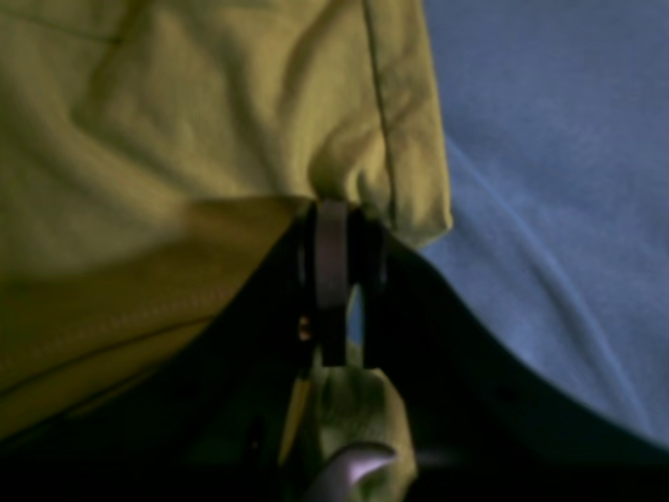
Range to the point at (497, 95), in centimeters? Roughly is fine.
Looks like 12 centimeters.
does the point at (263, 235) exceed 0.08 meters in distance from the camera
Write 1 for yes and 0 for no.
1
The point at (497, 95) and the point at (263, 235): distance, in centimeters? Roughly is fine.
Looks like 9 centimeters.
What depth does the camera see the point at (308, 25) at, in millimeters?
110 millimeters or so.
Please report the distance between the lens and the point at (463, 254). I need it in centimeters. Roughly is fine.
The point at (463, 254) sits about 12 centimeters away.
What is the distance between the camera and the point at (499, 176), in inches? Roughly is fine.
5 inches.
